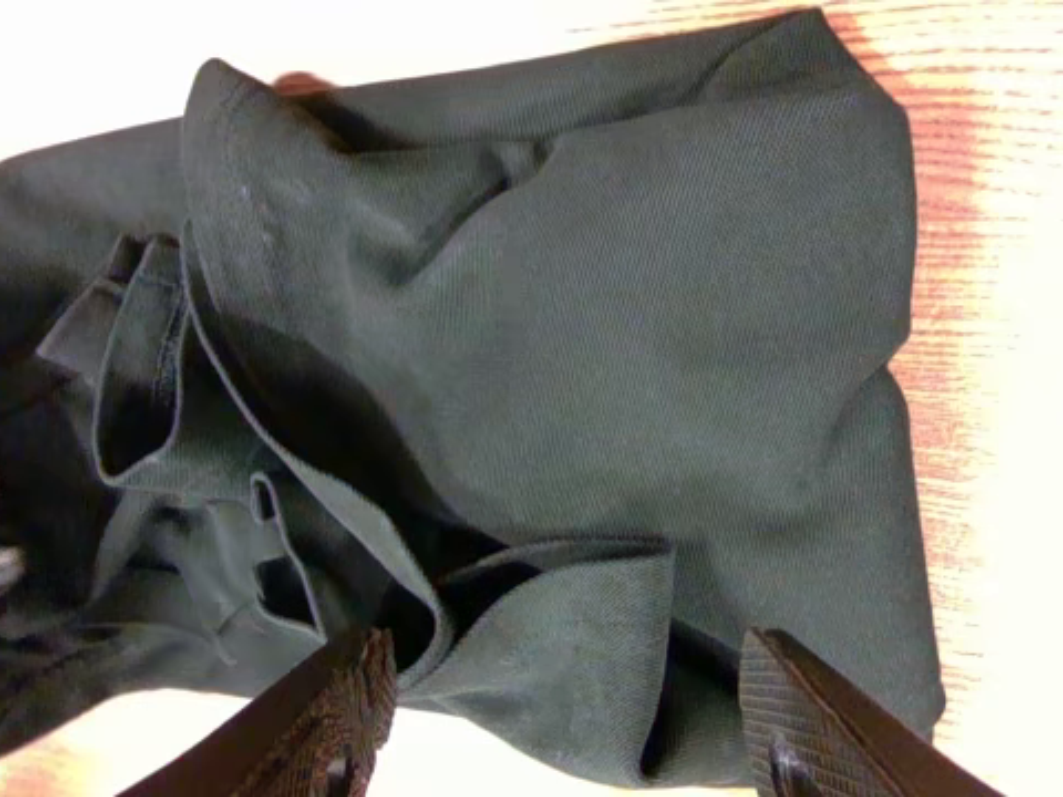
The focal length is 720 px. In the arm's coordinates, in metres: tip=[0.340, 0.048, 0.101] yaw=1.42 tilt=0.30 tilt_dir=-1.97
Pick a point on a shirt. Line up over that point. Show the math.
Shirt: at (596, 333)
Where the gripper would land: (670, 426)
Gap right in the image ~ -0.018 m
Gap up in the image ~ 0.021 m
Image right, in the arm's axes = (cos(yaw), sin(yaw)) = (cos(1.42), sin(1.42)) = (0.150, 0.989)
Image up, in the arm's axes = (-sin(yaw), cos(yaw)) = (-0.989, 0.150)
Move = gap right * image right + gap up * image up = -0.018 * (0.150, 0.989) + 0.021 * (-0.989, 0.150) = (-0.023, -0.015) m
Goal = tip + move = (0.340, 0.048) + (-0.023, -0.015) = (0.317, 0.033) m
Distance to move = sqrt((-0.023)**2 + (-0.015)**2) = 0.027 m
Already lined up (within 0.02 m)? 0.027 >= 0.02, so no
